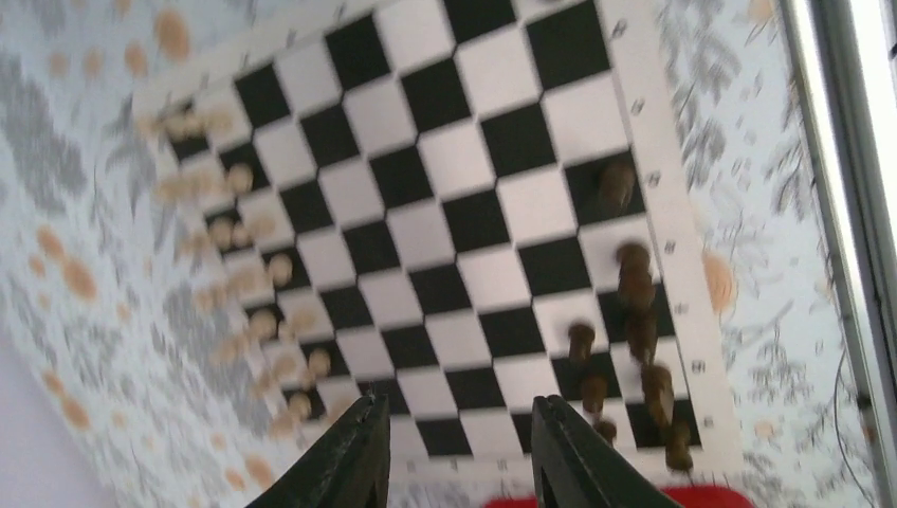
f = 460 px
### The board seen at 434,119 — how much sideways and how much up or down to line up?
0.014 meters left, 0.031 meters up

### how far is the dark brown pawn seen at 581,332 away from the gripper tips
0.189 meters

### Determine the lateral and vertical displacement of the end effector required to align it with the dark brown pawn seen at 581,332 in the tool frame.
0.073 meters right, 0.084 meters down

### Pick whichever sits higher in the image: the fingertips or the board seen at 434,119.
the board seen at 434,119

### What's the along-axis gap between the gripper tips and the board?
0.195 meters

